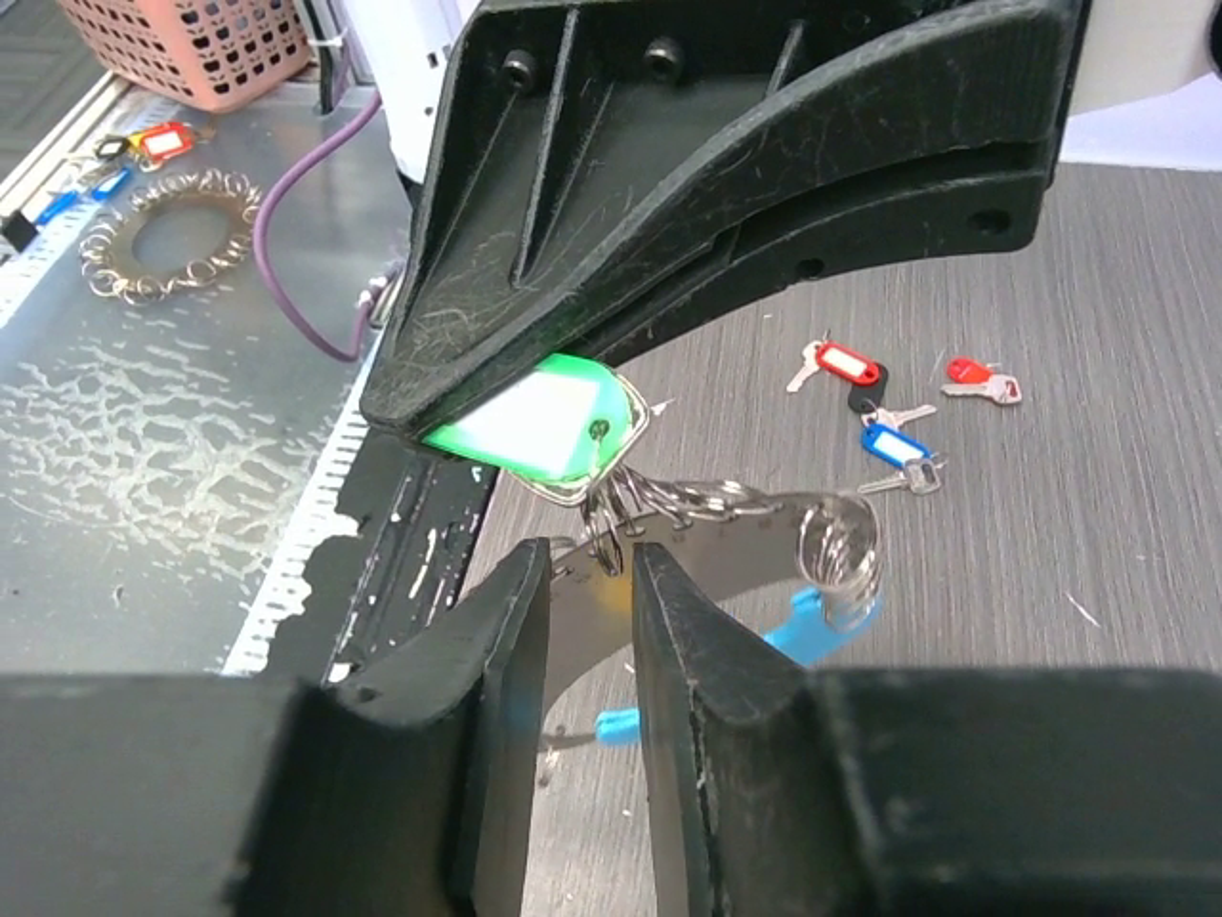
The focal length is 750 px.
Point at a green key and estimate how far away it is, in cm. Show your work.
Position in the image: (541, 423)
Opposite edges: (518, 478), (574, 357)
Size in pixels = √((574 - 518)² + (478 - 357)²) = 133 px
Actual size ≈ 2.3 cm
Distance = focal length × actual size / size in pixels = 750 × 2.3 / 133 = 13.0 cm
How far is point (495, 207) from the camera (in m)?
0.139
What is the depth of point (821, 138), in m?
0.111
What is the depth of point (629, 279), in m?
0.123
